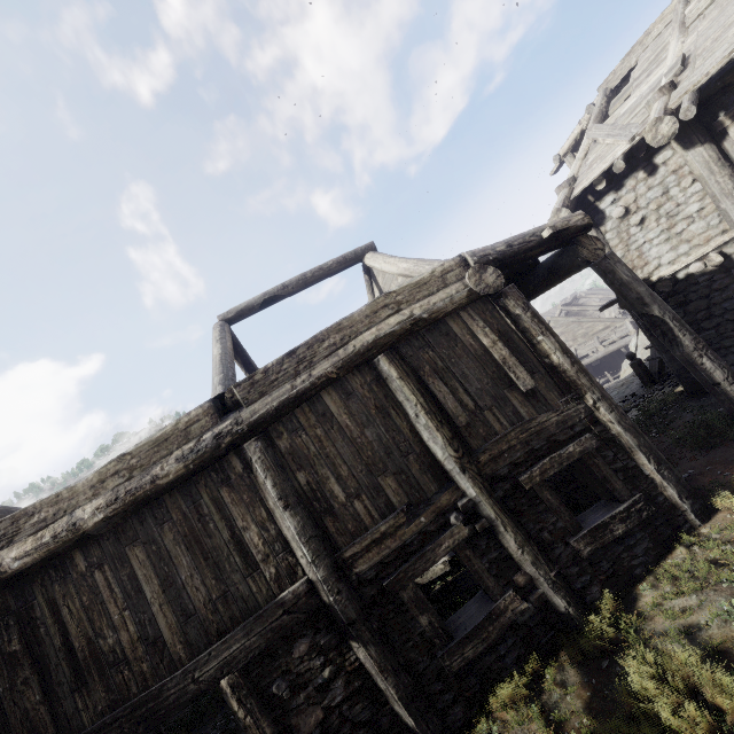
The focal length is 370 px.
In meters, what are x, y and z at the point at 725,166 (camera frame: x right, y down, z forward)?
(7.08, -3.95, 7.25)

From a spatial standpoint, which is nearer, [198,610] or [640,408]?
[198,610]

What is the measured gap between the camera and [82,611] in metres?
4.83

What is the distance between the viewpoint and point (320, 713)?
4.68m

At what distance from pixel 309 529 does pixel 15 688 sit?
4.04 meters

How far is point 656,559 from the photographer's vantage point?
5.40 meters

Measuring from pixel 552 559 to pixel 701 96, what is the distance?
9119 millimetres

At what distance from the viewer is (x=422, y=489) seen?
547 cm

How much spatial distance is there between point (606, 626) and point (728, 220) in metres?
8.14

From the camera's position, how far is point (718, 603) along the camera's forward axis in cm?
427

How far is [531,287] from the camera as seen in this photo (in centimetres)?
811

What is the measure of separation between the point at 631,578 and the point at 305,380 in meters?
5.56

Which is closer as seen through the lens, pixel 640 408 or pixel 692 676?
pixel 692 676

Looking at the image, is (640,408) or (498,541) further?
(640,408)

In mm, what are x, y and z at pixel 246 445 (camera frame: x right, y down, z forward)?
(-1763, 1145, 5348)

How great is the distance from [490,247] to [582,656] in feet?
19.5

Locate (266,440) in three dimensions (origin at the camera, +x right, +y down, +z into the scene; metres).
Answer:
(-1.49, 1.10, 5.46)

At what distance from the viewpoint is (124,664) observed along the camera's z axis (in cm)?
473

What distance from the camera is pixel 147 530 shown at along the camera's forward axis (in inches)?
201

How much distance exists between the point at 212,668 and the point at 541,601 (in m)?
4.49

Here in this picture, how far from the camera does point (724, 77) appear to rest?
682cm

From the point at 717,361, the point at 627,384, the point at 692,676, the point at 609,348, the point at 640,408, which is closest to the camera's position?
the point at 692,676

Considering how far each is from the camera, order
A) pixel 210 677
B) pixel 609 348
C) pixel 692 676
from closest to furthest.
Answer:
pixel 692 676 → pixel 210 677 → pixel 609 348
